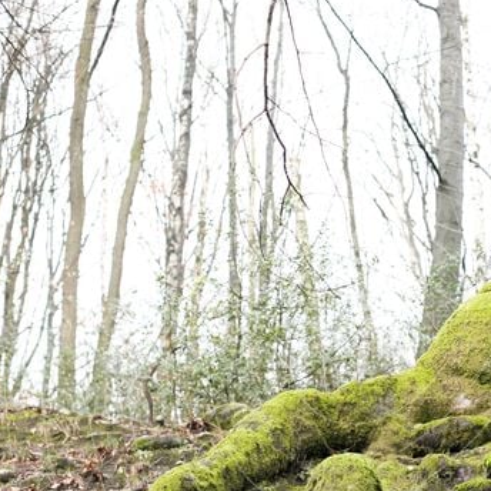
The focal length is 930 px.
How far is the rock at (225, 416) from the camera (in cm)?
687.9
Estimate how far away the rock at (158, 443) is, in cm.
625.4
